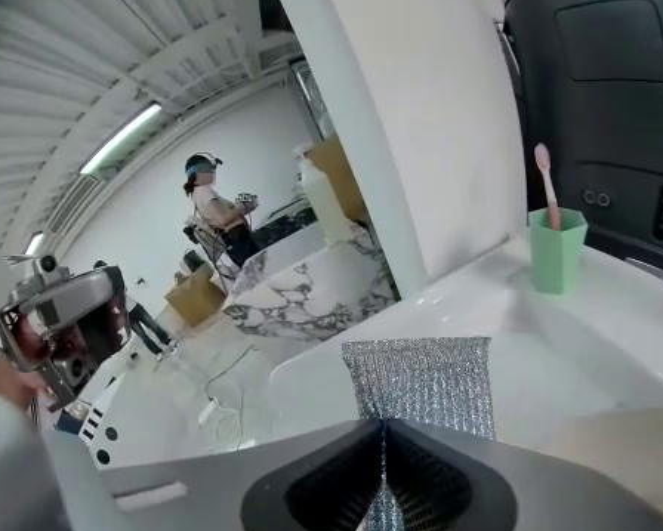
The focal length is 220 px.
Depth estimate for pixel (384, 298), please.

0.701 m

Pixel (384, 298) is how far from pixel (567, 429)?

0.603 m

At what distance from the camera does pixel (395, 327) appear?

0.276 m

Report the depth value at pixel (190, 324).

3.295 m

